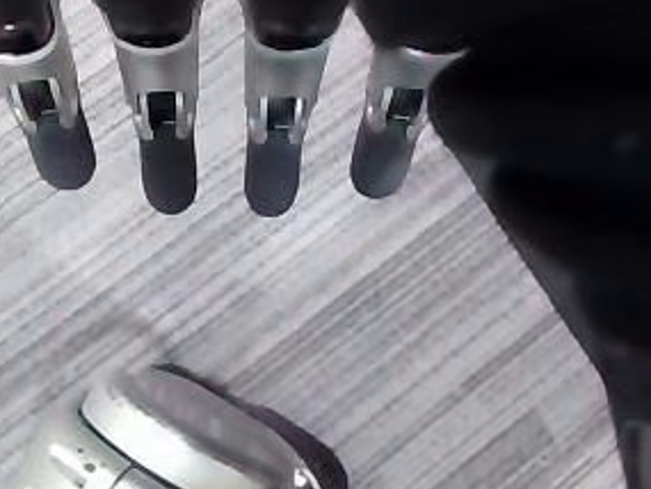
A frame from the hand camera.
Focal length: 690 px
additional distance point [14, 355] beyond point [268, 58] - 38 cm
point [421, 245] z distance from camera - 62 cm
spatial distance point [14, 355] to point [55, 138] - 43 cm
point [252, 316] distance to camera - 58 cm
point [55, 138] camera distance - 15 cm
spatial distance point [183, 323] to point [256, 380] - 8 cm
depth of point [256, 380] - 57 cm
